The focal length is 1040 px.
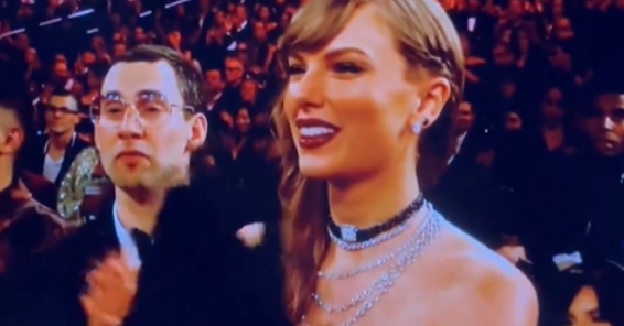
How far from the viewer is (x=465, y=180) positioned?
6.64ft

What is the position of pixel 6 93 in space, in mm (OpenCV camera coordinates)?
(-719, -164, 2444)

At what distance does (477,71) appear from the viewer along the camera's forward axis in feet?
6.66

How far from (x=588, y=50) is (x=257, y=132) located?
69 centimetres

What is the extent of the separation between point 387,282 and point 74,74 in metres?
0.88

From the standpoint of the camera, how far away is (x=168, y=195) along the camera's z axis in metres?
2.25

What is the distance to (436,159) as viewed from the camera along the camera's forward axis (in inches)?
80.0

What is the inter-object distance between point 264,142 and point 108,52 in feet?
1.45

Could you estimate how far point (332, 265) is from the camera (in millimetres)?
2075

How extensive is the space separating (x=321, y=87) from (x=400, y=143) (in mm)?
200

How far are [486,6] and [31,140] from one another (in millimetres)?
1087

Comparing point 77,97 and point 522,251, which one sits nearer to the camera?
point 522,251

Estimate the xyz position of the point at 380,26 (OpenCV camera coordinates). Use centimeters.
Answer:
(14, -27, 206)

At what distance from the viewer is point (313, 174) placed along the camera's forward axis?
212cm

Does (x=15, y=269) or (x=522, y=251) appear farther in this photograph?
(x=15, y=269)

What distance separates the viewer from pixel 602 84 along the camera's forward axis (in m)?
1.97

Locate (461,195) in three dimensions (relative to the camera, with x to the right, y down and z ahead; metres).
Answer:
(0.29, 0.06, 2.02)

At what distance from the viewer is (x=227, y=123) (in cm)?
221

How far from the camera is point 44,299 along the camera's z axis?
2.31 metres

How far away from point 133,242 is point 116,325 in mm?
182
